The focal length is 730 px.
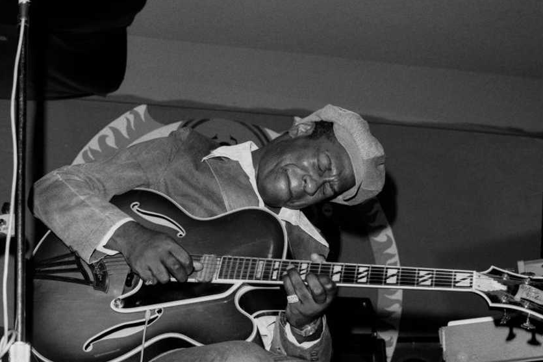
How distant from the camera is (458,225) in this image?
4.80 m

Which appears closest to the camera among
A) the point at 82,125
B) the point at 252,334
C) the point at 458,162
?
the point at 252,334

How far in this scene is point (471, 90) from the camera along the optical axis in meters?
5.19

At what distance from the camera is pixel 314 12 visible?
4421mm

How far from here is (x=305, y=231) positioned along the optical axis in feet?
8.21

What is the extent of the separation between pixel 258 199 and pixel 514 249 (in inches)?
116

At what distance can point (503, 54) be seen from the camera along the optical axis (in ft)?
16.5

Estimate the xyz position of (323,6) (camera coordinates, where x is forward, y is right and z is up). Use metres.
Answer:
(4.35, 0.31, 1.04)

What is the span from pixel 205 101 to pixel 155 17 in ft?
1.92

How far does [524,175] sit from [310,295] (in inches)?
136

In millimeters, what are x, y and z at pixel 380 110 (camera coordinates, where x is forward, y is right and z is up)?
(4897, 726, 472)

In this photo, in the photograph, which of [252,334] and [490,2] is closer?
[252,334]

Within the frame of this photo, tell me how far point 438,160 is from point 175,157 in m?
2.86

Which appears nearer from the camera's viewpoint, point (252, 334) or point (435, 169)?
point (252, 334)

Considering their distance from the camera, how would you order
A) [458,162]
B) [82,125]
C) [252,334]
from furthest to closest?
[458,162] → [82,125] → [252,334]

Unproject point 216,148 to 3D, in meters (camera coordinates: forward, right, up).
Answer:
(2.54, -0.19, 0.11)

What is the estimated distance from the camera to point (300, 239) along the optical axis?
2.50m

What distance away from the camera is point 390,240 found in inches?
180

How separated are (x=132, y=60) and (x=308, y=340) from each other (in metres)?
2.71

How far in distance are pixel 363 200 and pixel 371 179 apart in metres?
0.13

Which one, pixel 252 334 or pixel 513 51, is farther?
pixel 513 51

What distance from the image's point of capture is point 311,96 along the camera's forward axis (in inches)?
188

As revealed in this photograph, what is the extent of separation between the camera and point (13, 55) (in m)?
4.08
